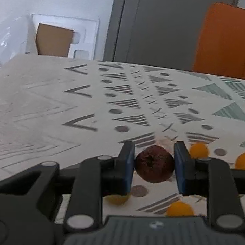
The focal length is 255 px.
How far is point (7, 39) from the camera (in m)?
1.324
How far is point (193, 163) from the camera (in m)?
0.108
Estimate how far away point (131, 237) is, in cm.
5.3
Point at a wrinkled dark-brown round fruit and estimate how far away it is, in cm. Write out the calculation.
Location: (154, 163)
Endpoints: (141, 178), (168, 151)
Apparent size = √((168 − 141)² + (178 − 151)²) = 38 px
Actual size ≈ 2.0 cm
Depth = focal length × actual size ÷ apparent size = 255 × 2.0 ÷ 38 = 13.4 cm
